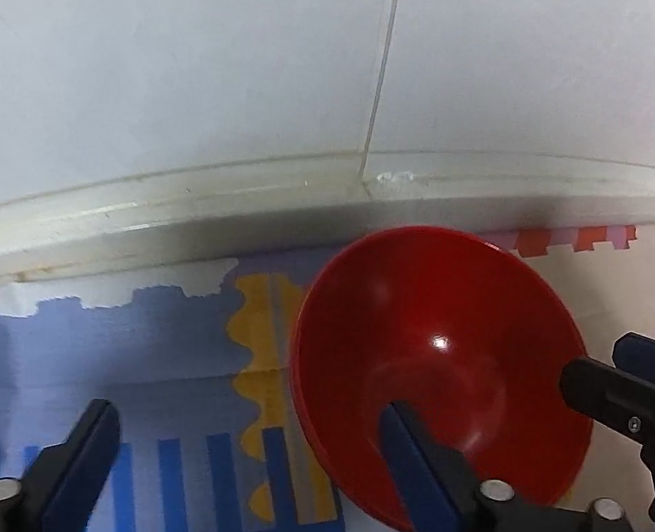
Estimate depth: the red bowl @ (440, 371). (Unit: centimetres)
~17.7cm
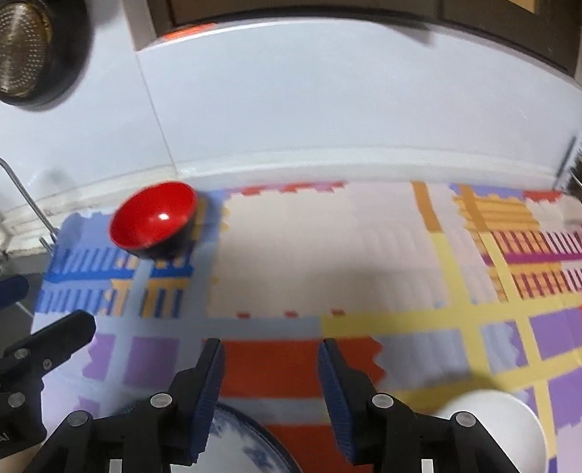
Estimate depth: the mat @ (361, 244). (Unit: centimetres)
~33.6cm
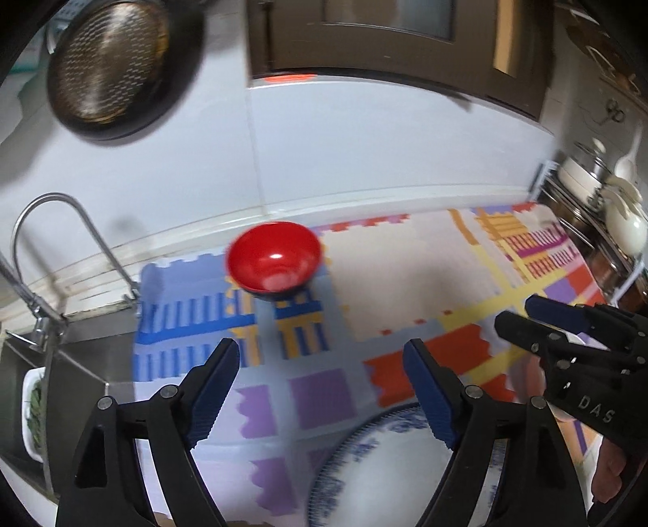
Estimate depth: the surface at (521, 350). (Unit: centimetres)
~25.6cm
